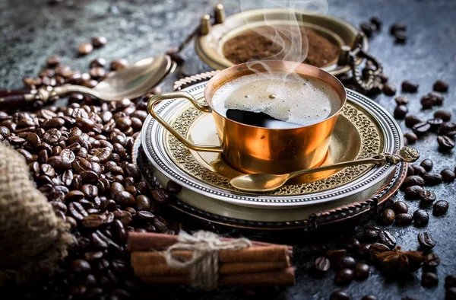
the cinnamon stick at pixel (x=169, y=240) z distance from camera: 419 millimetres
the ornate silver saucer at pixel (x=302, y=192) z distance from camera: 445 millimetres
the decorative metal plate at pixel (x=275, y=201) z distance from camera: 433 millimetres
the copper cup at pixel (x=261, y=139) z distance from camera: 445 millimetres
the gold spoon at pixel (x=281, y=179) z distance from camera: 454 millimetres
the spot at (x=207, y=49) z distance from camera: 619 millimetres
